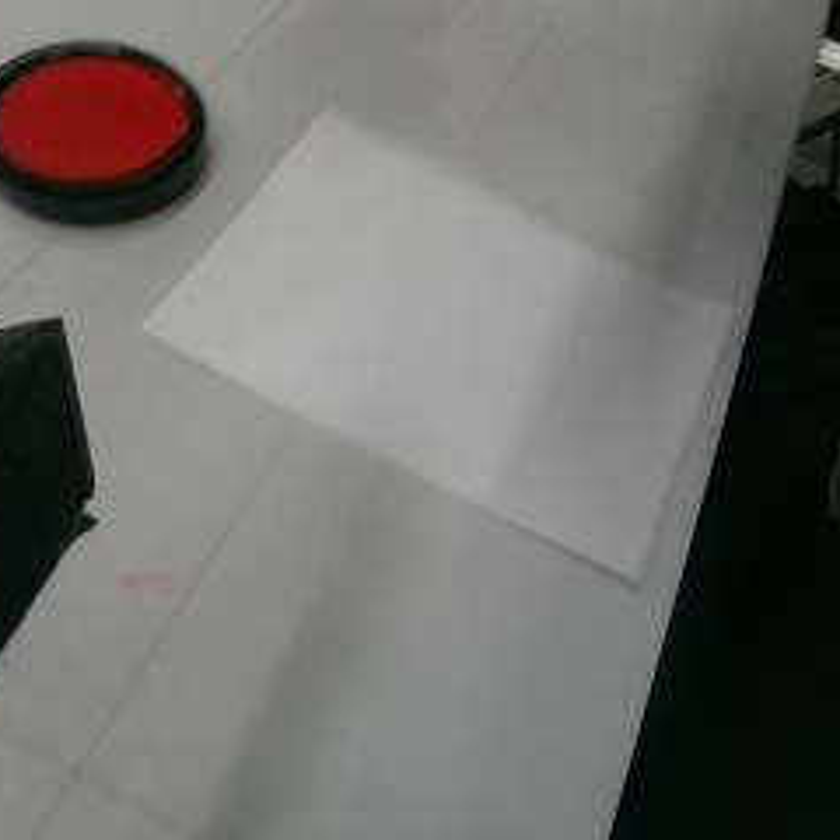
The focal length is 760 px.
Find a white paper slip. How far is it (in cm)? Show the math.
Position in the image: (505, 358)
Edges: (236, 221), (685, 449)
Size in the image = sqrt((685 - 236)^2 + (449 - 221)^2) = 504 px
Real size: about 15.0 cm
Distance from the camera = focal length * real size / size in the image = 760 * 15.0 / 504 = 22.6 cm
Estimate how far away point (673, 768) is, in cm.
19.0
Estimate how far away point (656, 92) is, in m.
0.294
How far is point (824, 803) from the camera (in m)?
0.186
